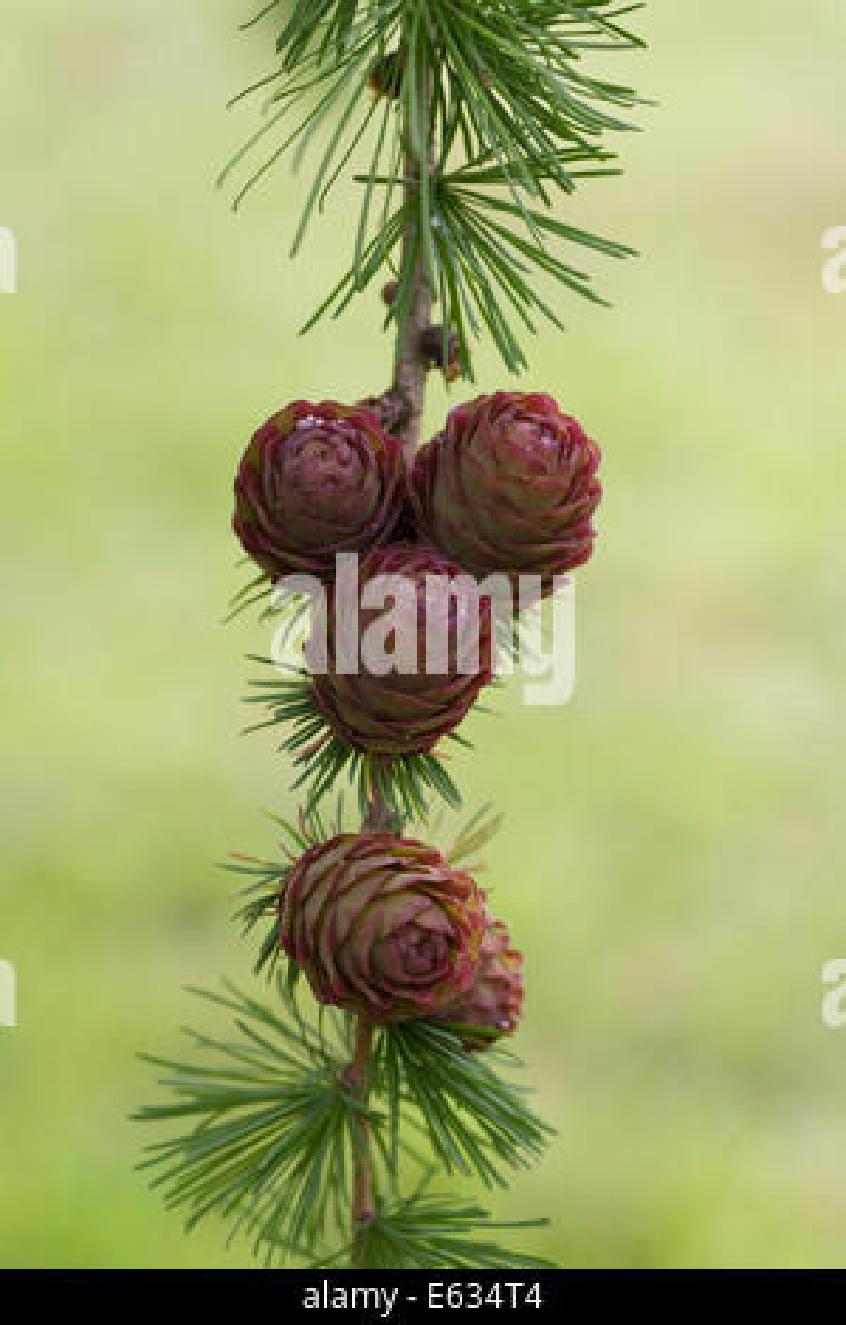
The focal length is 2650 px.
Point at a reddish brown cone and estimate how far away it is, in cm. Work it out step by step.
Location: (413, 641)
Edge pixels: (365, 751), (446, 559)
Apparent size = √((446 − 365)² + (751 − 559)²) = 208 px
True size ≈ 2.6 cm
Depth = focal length × true size / apparent size = 2650 × 2.6 / 208 = 33.1 cm
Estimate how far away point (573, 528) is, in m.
0.34
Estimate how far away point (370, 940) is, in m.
0.34
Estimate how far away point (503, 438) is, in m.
0.33
